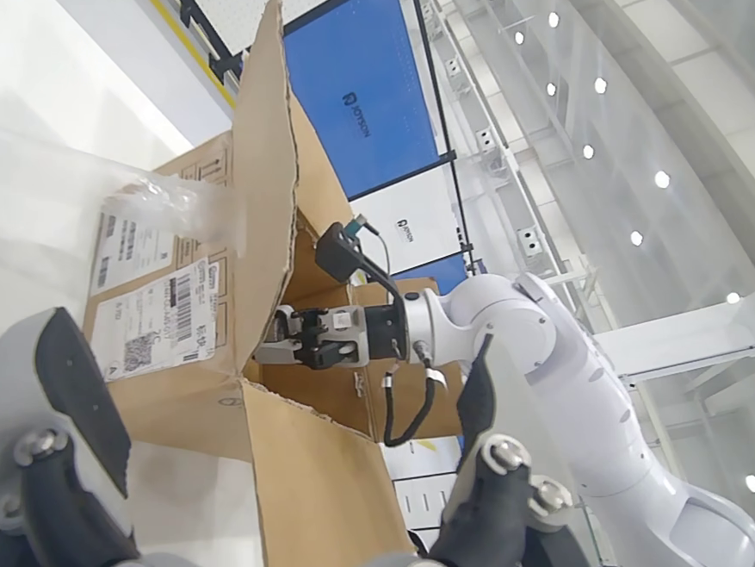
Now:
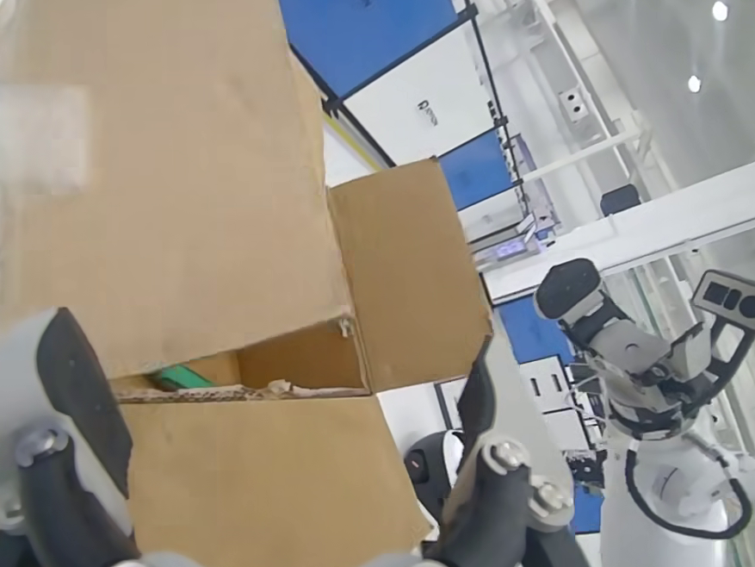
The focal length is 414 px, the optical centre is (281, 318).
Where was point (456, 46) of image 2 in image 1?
[435, 179]
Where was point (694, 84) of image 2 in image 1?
[636, 239]
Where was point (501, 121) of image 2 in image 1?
[467, 246]
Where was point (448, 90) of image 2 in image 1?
[425, 213]
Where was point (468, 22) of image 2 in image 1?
[448, 163]
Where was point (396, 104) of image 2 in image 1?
[380, 219]
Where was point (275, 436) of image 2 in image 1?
[331, 443]
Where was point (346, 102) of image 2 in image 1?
hidden
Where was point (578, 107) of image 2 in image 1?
[534, 244]
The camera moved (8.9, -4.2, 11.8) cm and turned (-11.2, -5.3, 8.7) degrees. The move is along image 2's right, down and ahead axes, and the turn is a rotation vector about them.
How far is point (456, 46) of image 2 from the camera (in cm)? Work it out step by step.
Match in image 1: (435, 179)
Lens distortion: too large to triangulate
Depth by eye ≈ 260.2 cm
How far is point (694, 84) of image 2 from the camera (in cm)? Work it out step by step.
Match in image 1: (636, 239)
Lens distortion: too large to triangulate
Depth by eye ≈ 414.4 cm
